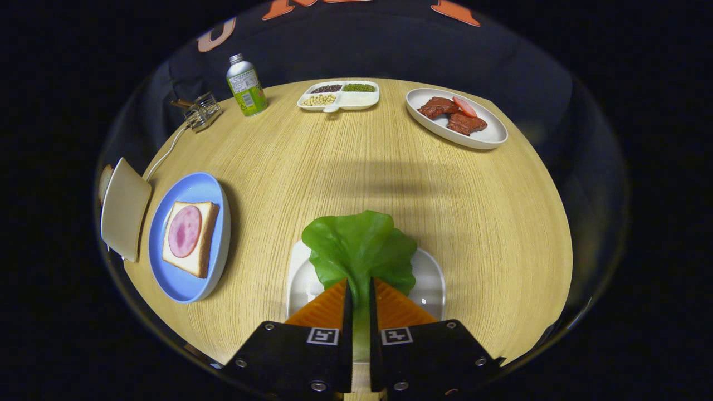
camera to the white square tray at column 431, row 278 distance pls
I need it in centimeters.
approx. 14.7 centimeters
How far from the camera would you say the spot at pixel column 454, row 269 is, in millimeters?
approx. 158 millimeters
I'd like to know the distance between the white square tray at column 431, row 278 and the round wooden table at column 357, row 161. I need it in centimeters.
approx. 17.7 centimeters
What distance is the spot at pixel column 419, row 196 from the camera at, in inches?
approx. 7.9 inches
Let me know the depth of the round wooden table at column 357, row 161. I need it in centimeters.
approx. 22.7 centimeters
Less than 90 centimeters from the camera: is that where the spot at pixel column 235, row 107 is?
yes
